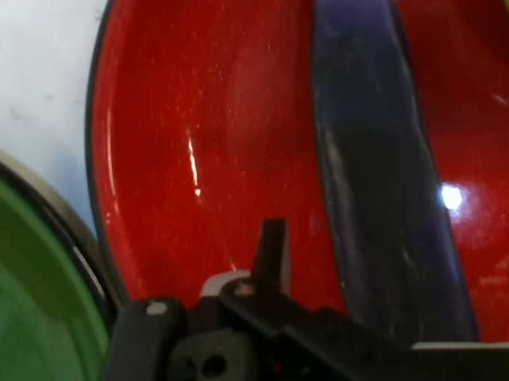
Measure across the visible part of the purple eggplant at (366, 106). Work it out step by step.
Real span: about 3.3 cm
Endpoints: (314, 118), (417, 96)
Span in the image = sqrt((417 - 314)^2 + (118 - 96)^2) = 105 px
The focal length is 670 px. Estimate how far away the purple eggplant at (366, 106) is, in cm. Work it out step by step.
Depth = focal length * real span / span in the image = 670 * 3.3 / 105 = 21.1 cm
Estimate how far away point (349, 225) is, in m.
0.21
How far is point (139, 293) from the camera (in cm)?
20.5
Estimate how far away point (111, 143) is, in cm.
21.2
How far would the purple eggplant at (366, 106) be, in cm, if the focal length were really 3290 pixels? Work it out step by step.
Depth = focal length * real span / span in the image = 3290 * 3.3 / 105 = 103.4 cm
